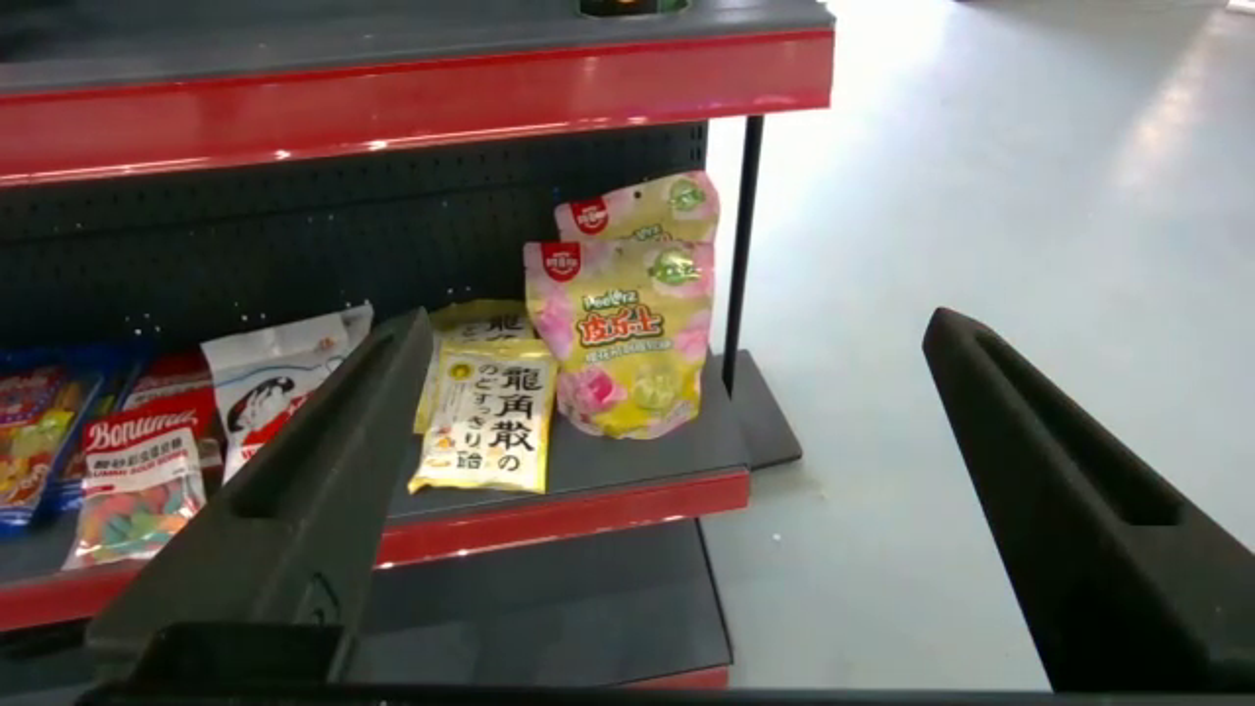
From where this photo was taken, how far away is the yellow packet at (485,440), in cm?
The camera is 64.1 cm from the yellow packet at (485,440).
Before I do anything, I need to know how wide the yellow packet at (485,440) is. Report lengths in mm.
It measures about 120 mm.
